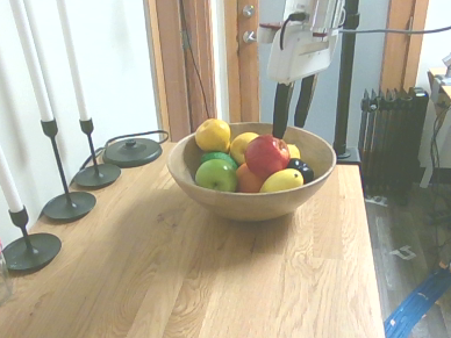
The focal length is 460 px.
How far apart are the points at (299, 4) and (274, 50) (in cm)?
8.4
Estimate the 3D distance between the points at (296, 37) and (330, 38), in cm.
15.7
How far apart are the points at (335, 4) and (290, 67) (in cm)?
11.9
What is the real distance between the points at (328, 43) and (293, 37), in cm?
15.8
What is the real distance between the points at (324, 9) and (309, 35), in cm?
4.0
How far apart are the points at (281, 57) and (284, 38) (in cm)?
2.6
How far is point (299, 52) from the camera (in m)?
0.678
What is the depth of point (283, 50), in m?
0.659
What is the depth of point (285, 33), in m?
0.649
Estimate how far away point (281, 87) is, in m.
0.717
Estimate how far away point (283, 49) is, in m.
0.658
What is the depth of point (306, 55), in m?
0.704
